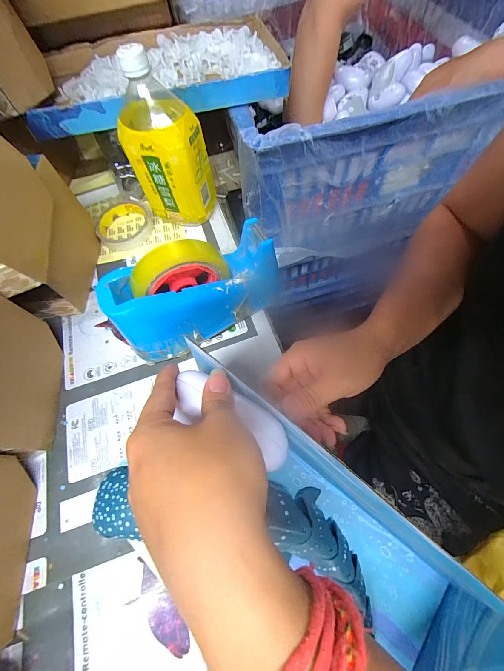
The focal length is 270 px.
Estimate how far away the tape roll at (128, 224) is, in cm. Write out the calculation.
Endpoints: (96, 224), (153, 224)
True size ≈ 9.3 cm
Size in the image = 153 - 96 = 57 px
Distance from the camera = focal length × true size / size in the image = 270 × 9.3 / 57 = 44.1 cm
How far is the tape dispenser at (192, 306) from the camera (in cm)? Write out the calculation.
Endpoints: (104, 315), (275, 251)
True size ≈ 21.2 cm
Size in the image = √((275 - 104)² + (315 - 251)²) = 183 px
Distance from the camera = focal length × true size / size in the image = 270 × 21.2 / 183 = 31.3 cm
